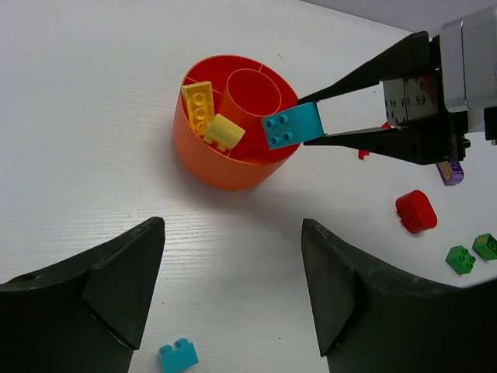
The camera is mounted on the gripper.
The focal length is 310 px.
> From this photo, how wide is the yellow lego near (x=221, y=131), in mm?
approx. 32 millimeters
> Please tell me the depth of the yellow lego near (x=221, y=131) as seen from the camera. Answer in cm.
approx. 29.0 centimeters
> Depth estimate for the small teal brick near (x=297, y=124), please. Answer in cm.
approx. 27.0 centimeters
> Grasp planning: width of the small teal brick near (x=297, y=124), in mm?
approx. 30 millimeters
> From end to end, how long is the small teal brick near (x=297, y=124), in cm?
approx. 5.2 centimeters
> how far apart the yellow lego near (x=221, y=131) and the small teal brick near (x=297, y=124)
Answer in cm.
approx. 7.2 centimeters
